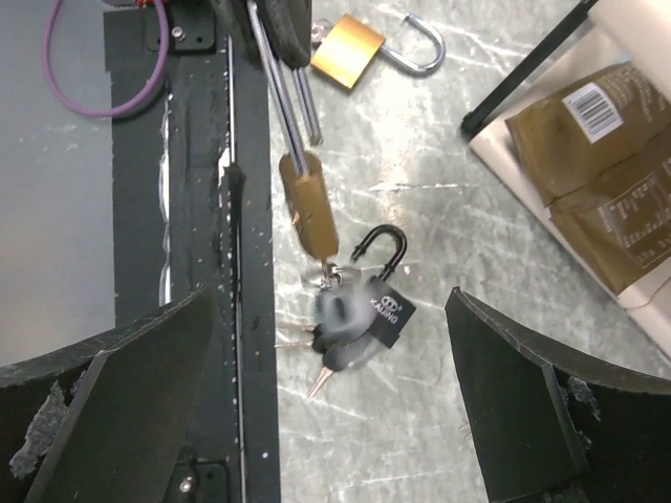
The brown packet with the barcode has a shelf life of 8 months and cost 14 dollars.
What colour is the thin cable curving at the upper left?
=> The cable is purple.
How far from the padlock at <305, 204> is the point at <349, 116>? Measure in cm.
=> 33.6
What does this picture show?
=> It shows a grey marbled surface with open padlocks and keys on it, brown packets in a pale holder to the right, and black gripper jaws at the lower edges.
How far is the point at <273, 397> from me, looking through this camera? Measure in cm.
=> 40.5
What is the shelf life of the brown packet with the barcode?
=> Its shelf life is 8 months.
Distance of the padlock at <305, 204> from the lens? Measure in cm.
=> 11.4
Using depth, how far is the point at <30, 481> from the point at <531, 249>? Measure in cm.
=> 43.0
